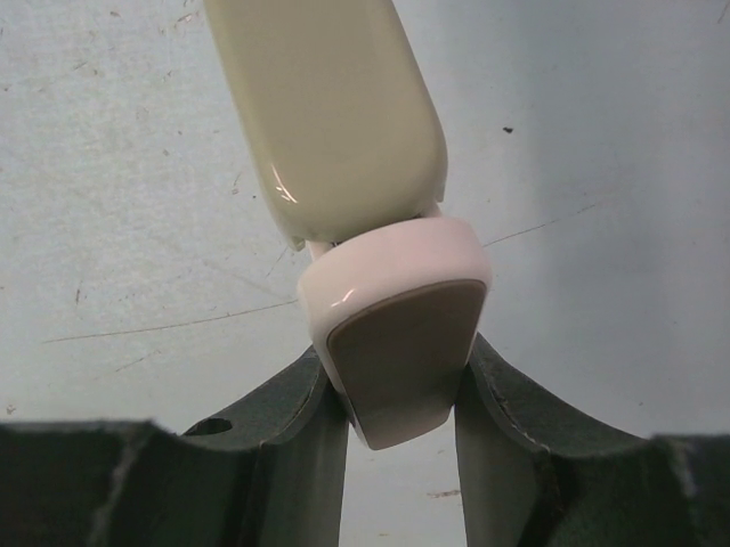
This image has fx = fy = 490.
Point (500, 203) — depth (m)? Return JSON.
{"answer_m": 0.222}
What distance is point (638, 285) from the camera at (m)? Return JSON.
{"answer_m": 0.226}
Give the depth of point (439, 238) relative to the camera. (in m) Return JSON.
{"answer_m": 0.066}
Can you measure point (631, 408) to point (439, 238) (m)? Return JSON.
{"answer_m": 0.221}
